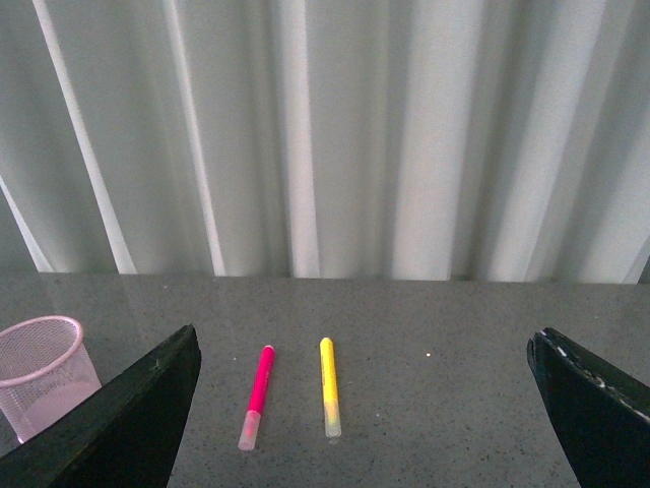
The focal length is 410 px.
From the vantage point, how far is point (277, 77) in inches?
20.97

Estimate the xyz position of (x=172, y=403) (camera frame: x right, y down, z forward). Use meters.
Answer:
(-0.033, 0.033, 0.086)

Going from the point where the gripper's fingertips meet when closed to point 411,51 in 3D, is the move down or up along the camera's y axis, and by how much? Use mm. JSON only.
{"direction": "up", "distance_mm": 267}

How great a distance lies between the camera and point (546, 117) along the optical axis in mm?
505

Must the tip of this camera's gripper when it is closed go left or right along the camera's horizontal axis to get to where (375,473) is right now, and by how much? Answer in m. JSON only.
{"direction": "right", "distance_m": 0.037}

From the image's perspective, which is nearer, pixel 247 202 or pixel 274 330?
pixel 274 330

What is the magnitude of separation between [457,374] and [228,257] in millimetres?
387

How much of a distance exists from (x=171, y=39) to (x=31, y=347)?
1.240 feet

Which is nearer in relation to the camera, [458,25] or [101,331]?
[458,25]

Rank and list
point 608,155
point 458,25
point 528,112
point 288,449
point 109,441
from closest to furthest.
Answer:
1. point 109,441
2. point 288,449
3. point 458,25
4. point 528,112
5. point 608,155

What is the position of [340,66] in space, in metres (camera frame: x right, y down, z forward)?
(0.019, -0.229, 0.505)

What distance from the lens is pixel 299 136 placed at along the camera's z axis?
1.793 ft

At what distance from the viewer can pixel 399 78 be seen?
1.712 ft

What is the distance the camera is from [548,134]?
0.513m

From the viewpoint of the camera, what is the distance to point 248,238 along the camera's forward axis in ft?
2.160

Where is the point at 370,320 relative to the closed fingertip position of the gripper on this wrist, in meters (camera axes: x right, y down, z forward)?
(0.053, 0.076, 0.455)

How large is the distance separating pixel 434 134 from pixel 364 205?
0.487 ft

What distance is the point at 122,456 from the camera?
0.229ft

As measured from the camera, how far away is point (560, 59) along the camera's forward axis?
0.474m

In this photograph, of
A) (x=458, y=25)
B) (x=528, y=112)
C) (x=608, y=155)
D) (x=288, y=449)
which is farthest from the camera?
(x=608, y=155)

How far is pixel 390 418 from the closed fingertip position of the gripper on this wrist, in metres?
0.355

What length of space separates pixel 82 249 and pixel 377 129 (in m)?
0.539

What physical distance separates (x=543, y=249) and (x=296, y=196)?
38.6 centimetres

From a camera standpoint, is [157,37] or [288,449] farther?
[157,37]

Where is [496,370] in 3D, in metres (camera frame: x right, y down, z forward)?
(0.199, 0.142, 0.469)

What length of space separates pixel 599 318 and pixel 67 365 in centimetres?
63.7

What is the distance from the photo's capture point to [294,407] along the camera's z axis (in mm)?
430
